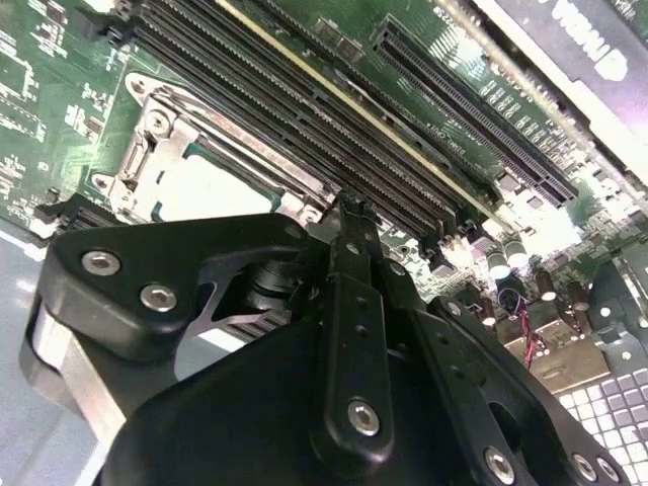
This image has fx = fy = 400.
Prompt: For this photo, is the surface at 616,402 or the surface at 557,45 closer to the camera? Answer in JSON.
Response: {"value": "surface at 557,45"}

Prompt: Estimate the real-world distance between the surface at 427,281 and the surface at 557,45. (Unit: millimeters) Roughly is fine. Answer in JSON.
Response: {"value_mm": 141}

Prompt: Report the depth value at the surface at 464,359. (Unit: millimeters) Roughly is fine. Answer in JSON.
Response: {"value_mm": 86}

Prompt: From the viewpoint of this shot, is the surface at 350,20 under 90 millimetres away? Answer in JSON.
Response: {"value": false}

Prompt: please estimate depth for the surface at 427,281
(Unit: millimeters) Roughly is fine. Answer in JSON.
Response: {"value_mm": 191}

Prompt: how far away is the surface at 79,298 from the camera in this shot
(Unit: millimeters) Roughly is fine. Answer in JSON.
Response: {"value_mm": 65}

